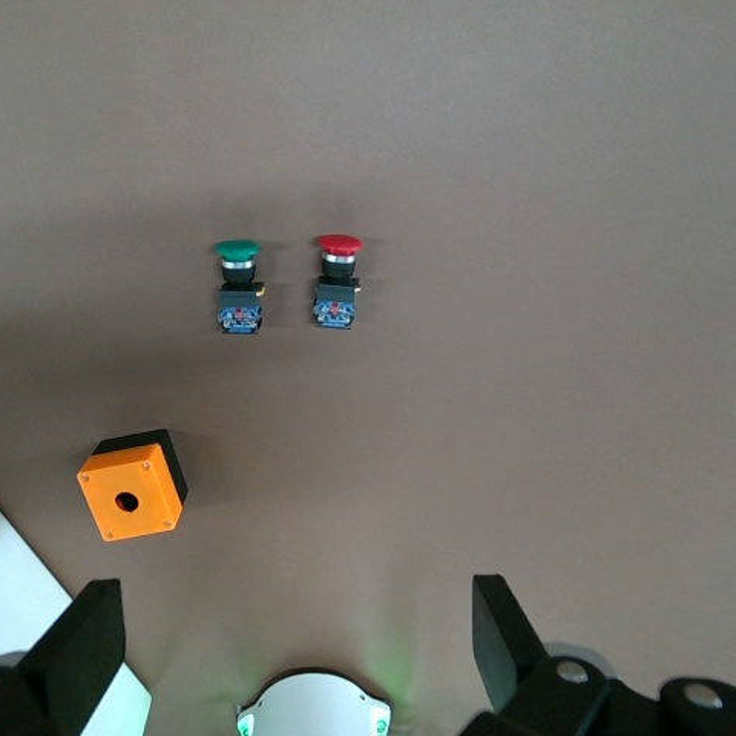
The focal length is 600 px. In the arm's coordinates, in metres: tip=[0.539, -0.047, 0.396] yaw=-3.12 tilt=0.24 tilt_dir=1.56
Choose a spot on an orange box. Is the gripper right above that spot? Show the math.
Orange box: at (135, 489)
Spot straight below the gripper: (323, 285)
Error right in the image ≈ -0.177 m
Error up in the image ≈ -0.182 m
Image right, in the arm's axes = (cos(yaw), sin(yaw)) = (cos(-3.12), sin(-3.12)) = (-1.000, -0.022)
Image up, in the arm's axes = (-sin(yaw), cos(yaw)) = (0.022, -1.000)
Move = error right × image right + error up × image up = -0.177 × (-1.000, -0.022) + (-0.182) × (0.022, -1.000) = (0.173, 0.186) m
Goal = tip + move = (0.539, -0.047) + (0.173, 0.186) = (0.712, 0.139) m
Length of the move = √(0.173² + 0.186²) = 0.254 m
Lined up (within 0.02 m)? 0.254 ≥ 0.02, so no
